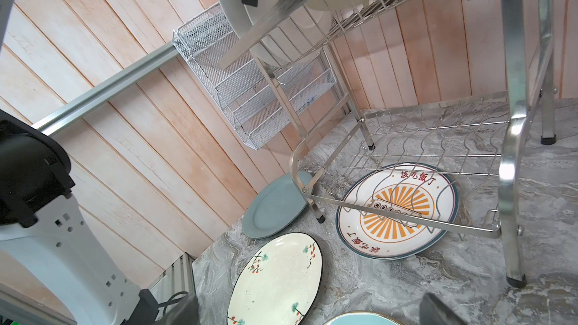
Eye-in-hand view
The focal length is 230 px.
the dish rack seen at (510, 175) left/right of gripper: right
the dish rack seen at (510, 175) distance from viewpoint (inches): 7.6
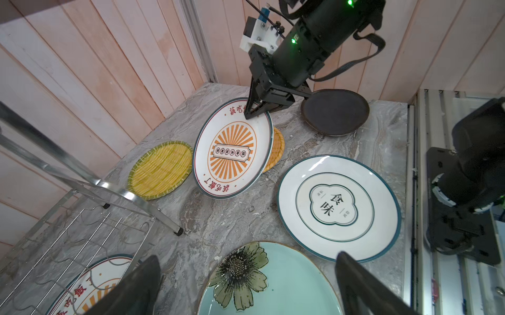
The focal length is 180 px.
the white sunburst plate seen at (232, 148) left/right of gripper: left
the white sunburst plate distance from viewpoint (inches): 12.7
